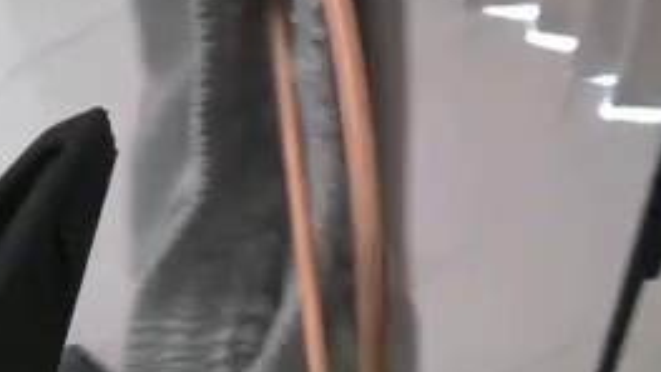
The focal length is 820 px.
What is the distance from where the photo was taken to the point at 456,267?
1.52 meters

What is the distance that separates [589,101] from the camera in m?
1.83

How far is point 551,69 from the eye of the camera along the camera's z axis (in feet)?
6.31

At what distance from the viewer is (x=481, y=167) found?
170.5cm

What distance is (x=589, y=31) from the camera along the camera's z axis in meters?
1.81

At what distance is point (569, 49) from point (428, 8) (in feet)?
1.30

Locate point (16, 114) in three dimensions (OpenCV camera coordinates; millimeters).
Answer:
(-769, -177, 2006)

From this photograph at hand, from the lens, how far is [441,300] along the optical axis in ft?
4.79

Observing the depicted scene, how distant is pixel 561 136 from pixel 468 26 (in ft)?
1.56

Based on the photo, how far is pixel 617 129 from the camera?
1758 mm

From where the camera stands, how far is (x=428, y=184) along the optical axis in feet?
5.48

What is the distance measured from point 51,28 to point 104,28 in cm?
15.6

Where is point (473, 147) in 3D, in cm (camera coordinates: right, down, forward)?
(30.9, -8.5, 175.3)

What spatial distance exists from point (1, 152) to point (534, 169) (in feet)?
3.95

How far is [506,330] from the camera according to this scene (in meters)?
1.40

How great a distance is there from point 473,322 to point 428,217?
10.26 inches

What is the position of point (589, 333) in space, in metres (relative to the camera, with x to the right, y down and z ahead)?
(0.441, 0.250, 1.385)

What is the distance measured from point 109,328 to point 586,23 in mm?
1202
